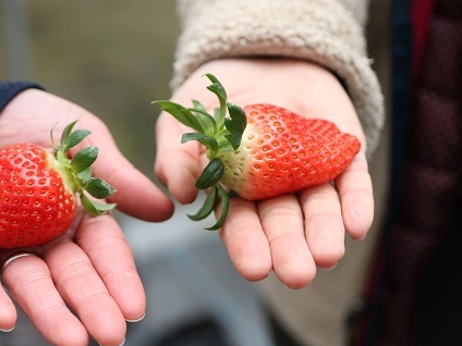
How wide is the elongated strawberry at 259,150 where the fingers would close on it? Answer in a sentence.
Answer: The physical width of the elongated strawberry at 259,150 comes out to 3.9 cm.
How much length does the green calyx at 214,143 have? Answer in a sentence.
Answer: The length of the green calyx at 214,143 is about 6.4 cm.
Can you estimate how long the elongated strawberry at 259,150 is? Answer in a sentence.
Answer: At full length, the elongated strawberry at 259,150 measures close to 7.0 cm.
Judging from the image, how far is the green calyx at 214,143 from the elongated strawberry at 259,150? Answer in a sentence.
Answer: The distance separating the green calyx at 214,143 and the elongated strawberry at 259,150 is roughly 1.9 cm.
